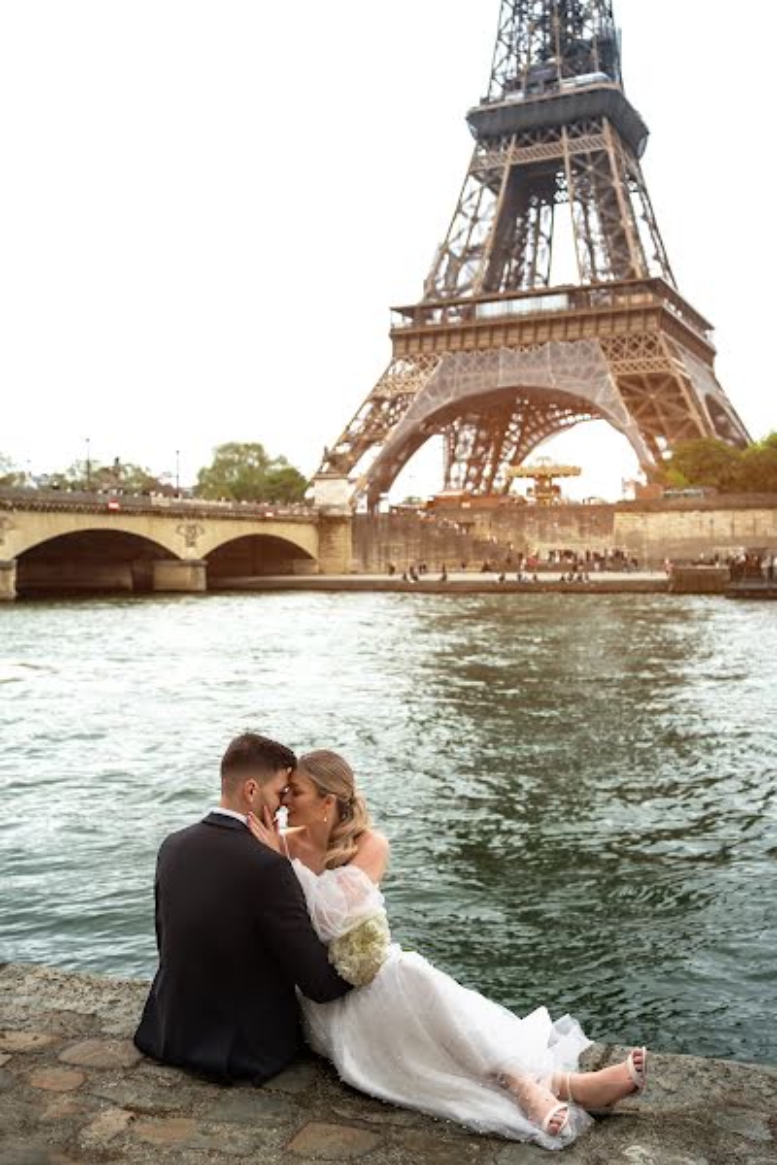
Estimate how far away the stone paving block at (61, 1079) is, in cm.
467.2
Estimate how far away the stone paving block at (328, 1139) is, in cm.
422.7
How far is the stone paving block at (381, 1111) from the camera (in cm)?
446.9
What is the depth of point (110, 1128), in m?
4.273
